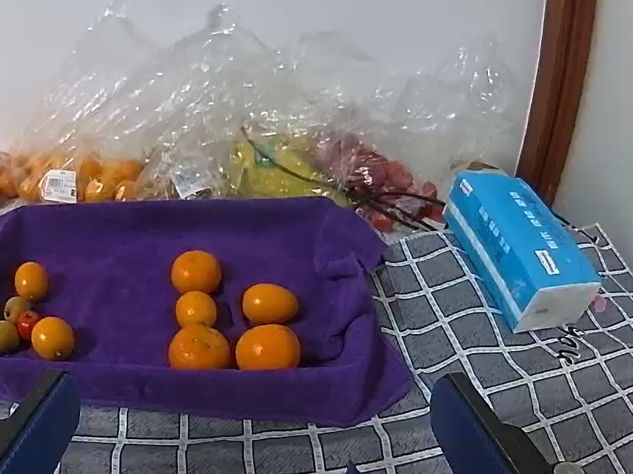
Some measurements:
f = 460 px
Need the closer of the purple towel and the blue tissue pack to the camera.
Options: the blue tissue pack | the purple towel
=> the blue tissue pack
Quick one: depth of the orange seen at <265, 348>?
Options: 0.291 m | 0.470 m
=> 0.291 m
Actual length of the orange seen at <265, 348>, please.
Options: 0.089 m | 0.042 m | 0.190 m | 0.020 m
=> 0.042 m
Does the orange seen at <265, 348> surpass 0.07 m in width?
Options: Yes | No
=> No
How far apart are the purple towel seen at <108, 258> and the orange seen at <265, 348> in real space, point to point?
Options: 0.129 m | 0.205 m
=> 0.205 m
